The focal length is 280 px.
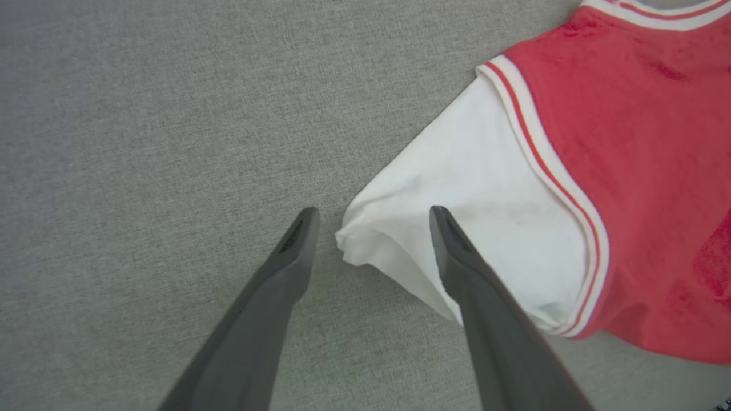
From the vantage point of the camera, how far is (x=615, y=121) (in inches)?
6.17

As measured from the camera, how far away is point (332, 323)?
0.467 ft

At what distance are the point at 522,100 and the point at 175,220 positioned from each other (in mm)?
190

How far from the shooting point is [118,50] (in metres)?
0.136

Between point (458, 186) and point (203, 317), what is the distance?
0.145 meters

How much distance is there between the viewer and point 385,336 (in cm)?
14.6

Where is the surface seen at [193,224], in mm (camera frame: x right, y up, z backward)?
(-83, -14, -135)

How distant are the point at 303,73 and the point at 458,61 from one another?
0.086 meters

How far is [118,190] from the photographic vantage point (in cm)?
13.2

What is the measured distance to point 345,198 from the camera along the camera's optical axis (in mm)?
144

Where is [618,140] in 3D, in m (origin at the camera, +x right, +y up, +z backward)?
(0.146, 0.032, -0.156)

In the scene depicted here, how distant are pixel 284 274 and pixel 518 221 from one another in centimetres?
12.7

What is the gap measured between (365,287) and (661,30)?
0.779ft

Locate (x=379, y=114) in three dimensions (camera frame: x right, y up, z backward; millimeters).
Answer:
(8, 43, -148)

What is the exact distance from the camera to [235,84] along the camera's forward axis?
0.461 feet

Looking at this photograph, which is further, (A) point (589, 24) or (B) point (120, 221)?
(A) point (589, 24)

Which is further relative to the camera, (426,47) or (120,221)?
(426,47)

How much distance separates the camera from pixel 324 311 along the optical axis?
0.465 feet

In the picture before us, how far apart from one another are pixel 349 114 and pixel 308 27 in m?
0.052

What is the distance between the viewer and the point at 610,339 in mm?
167
